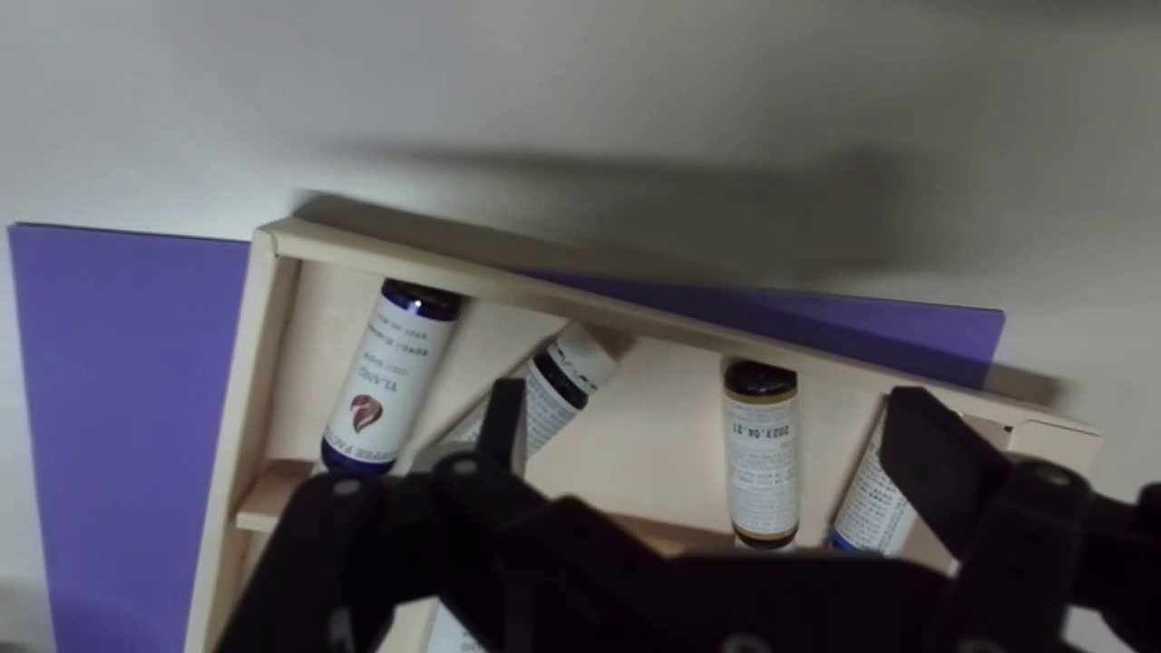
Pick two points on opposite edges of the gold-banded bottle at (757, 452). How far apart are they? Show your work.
Actual span ~ 2.6 cm
Edge pixels: (724, 453), (801, 451)
Span in pixels = sqrt((801 - 724)**2 + (453 - 451)**2) = 77 px
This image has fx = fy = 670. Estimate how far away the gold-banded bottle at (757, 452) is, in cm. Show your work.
Depth = focal length * actual span / span in pixels = 670 * 2.6 / 77 = 22.6 cm
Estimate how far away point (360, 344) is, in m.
0.198
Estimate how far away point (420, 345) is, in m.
0.195
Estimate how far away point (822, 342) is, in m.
0.242
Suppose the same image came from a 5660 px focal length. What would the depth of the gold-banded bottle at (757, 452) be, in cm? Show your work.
Depth = focal length * actual span / span in pixels = 5660 * 2.6 / 77 = 191.1 cm
